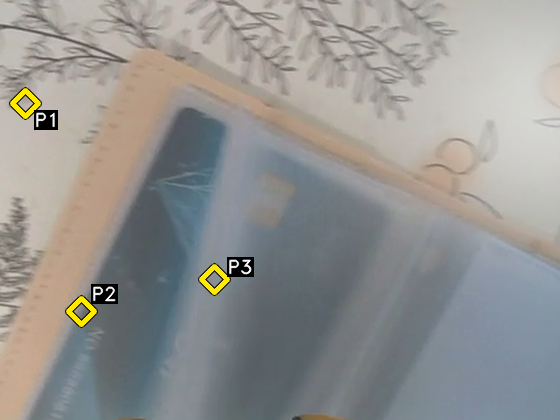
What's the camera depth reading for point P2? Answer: Roughly 128 millimeters from the viewpoint.
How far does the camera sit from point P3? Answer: 129 millimeters or so.
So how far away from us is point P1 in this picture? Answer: Estimated at 129 millimeters.
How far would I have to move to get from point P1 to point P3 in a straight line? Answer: roughly 64 millimeters
